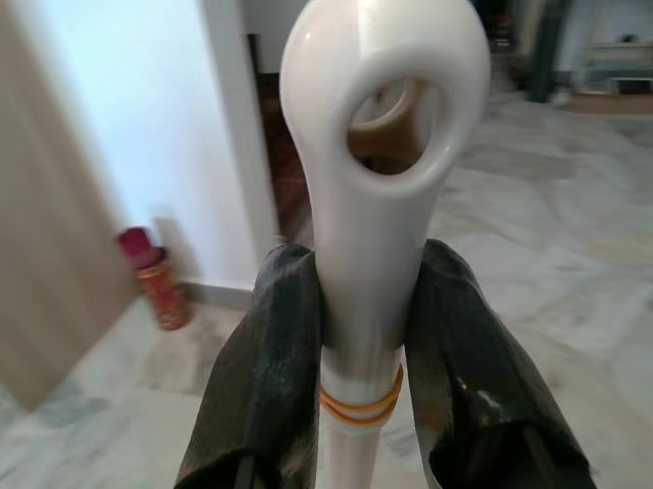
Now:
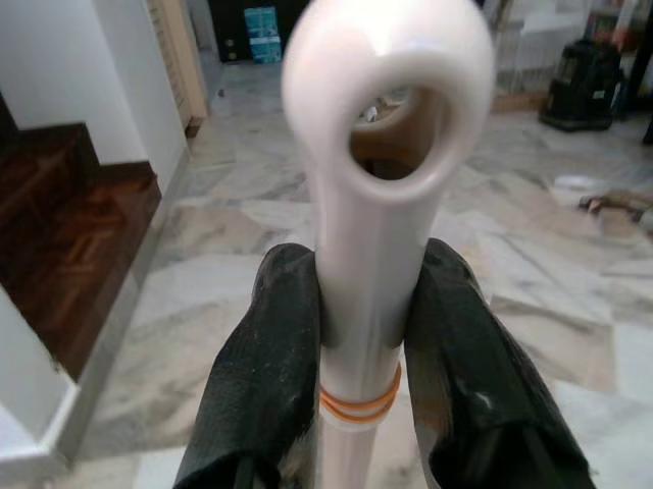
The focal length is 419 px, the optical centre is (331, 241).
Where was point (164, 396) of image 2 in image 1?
hidden
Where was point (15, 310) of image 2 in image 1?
[267, 188]
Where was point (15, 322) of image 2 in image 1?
[266, 197]
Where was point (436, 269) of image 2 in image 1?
on the gripper
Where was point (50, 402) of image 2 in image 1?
hidden
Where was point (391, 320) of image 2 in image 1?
on the gripper
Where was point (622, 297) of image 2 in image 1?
out of view
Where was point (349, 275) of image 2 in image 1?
moved
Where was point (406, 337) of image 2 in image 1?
on the gripper
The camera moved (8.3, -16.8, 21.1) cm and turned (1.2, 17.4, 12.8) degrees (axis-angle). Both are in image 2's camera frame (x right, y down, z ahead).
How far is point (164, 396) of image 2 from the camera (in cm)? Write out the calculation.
Same point in image 1: hidden, so can't triangulate
Depth by eye: about 96.5 cm
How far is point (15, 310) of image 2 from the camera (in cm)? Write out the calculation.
Same point in image 1: (267, 188)
Lens distortion: small
With the camera's turn undone = (267, 188) rotated by (-1.2, -17.4, -12.8) degrees = (117, 224)
Parallax in x = 117 - 15 = 102 px
Pixels from centre = 117 - 331 = -214 px
Depth = (focal length * move right - pixels from centre * move ahead) / parallax = (419 * 8.3 - (-214) * 21.1) / 102 = (3477.7 - (-4515.4)) / 102 = 7993.1 / 102 = 78.4 cm
